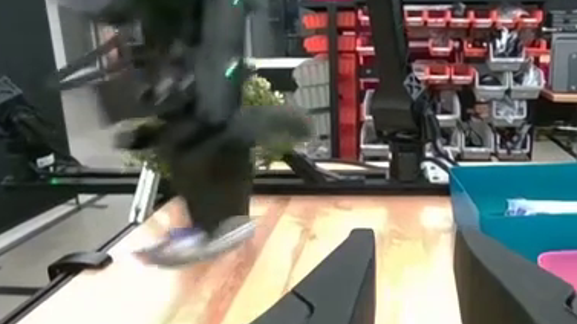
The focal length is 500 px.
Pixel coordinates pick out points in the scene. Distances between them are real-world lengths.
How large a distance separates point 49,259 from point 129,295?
8.487 ft

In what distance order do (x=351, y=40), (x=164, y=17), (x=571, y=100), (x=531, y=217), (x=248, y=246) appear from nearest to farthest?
(x=164, y=17)
(x=531, y=217)
(x=248, y=246)
(x=571, y=100)
(x=351, y=40)

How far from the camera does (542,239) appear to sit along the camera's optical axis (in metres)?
0.470

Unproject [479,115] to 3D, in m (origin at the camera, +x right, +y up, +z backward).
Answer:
(0.987, 0.242, -2.444)

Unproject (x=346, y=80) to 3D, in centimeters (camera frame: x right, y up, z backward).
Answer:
(35.6, 49.1, -296.4)

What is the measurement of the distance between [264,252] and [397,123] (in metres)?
0.273

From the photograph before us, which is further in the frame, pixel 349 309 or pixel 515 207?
pixel 515 207

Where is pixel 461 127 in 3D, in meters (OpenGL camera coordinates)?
(0.892, 0.178, -2.457)

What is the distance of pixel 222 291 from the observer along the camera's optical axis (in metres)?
0.520

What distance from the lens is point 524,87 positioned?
7.412 feet

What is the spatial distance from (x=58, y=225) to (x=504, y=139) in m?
2.733

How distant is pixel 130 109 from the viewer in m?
0.352

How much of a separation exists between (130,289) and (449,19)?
2.161 meters

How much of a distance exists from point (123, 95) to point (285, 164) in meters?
0.544

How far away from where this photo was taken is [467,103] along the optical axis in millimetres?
2464

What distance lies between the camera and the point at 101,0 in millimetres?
340

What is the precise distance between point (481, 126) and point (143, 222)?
6.913 ft

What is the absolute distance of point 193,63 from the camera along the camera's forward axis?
0.374 meters

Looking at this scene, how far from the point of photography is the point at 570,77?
2.243m

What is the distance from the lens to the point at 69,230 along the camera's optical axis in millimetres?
3237

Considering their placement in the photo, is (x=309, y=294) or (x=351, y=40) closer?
(x=309, y=294)

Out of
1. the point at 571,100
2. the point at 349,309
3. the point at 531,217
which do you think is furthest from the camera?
the point at 571,100

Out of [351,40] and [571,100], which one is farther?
[351,40]
